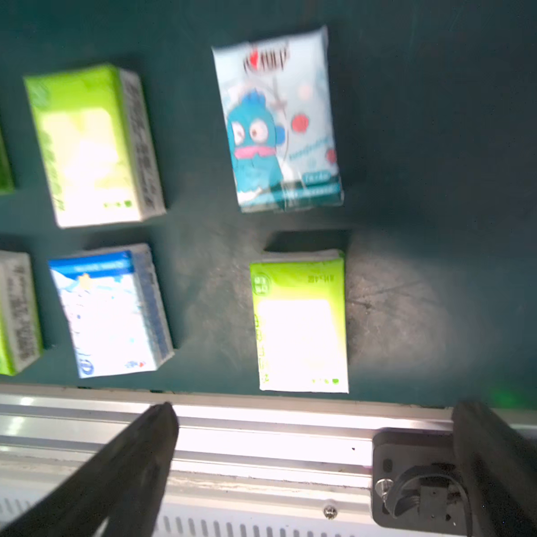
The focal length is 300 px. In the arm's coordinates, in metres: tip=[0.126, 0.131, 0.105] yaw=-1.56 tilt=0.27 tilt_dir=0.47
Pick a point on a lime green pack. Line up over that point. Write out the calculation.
Lime green pack: pixel (300, 325)
Going straight down, the gripper lands at: (326, 325)
Gap right in the picture ≈ -0.015 m
Gap up in the picture ≈ 0.000 m
Picture right, in the arm's axes = (cos(yaw), sin(yaw)) = (cos(-1.56), sin(-1.56)) = (0.011, -1.000)
Picture up, in the arm's axes = (-sin(yaw), cos(yaw)) = (1.000, 0.011)
Move = gap right × picture right + gap up × picture up = -0.015 × (0.011, -1.000) + 0.000 × (1.000, 0.011) = (0.000, 0.015) m
New position = tip + move = (0.126, 0.131) + (0.000, 0.015) = (0.126, 0.146) m
Length of the move = √(0.000² + 0.015²) = 0.015 m
Lined up already (within 0.02 m)? 0.015 < 0.02, so yes
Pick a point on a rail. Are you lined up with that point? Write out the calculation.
Rail: pixel (251, 432)
Going straight down, the gripper lands at: (326, 325)
Gap right in the picture ≈ -0.056 m
Gap up in the picture ≈ -0.093 m
Picture right, in the arm's axes = (cos(yaw), sin(yaw)) = (cos(-1.56), sin(-1.56)) = (0.011, -1.000)
Picture up, in the arm's axes = (-sin(yaw), cos(yaw)) = (1.000, 0.011)
Move = gap right × picture right + gap up × picture up = -0.056 × (0.011, -1.000) + (-0.093) × (1.000, 0.011) = (-0.094, 0.055) m
New position = tip + move = (0.126, 0.131) + (-0.094, 0.055) = (0.032, 0.186) m
Length of the move = √((-0.094)² + 0.055²) = 0.109 m
Lined up (within 0.02 m)? 0.109 ≥ 0.02, so no
